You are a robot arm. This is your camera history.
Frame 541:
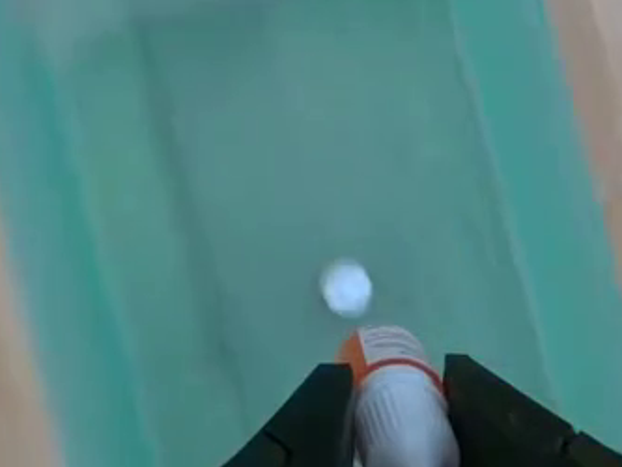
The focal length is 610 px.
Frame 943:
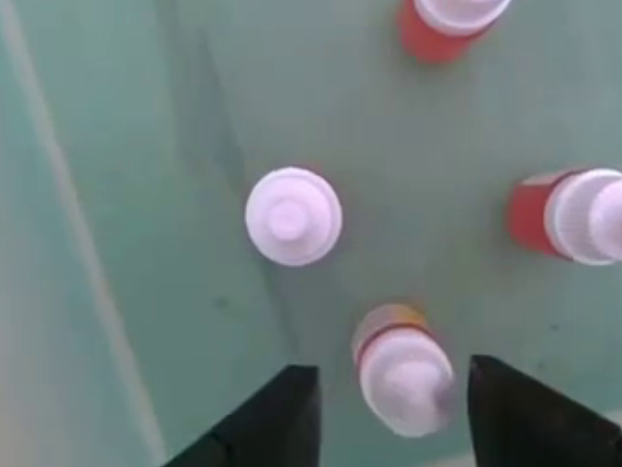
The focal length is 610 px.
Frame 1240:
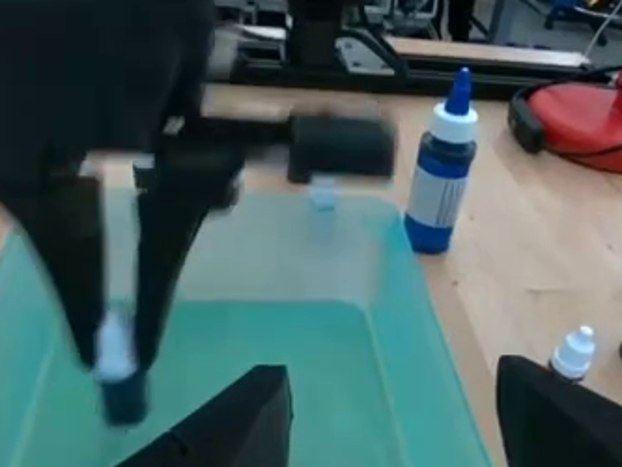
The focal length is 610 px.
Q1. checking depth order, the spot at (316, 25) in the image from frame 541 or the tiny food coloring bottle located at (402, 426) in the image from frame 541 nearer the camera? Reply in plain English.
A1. The tiny food coloring bottle located at (402, 426) in the image from frame 541, by the look of it.

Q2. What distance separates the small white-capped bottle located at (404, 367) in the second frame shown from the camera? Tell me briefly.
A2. It's 0.106 m away.

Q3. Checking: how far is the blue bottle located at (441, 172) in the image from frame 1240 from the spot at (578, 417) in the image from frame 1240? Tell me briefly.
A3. 0.295 m

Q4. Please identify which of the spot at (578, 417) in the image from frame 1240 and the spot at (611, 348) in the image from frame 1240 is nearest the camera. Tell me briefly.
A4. The spot at (578, 417) in the image from frame 1240.

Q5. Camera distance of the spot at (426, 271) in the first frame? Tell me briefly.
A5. 0.239 m from the camera.

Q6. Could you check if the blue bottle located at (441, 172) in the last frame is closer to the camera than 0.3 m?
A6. No

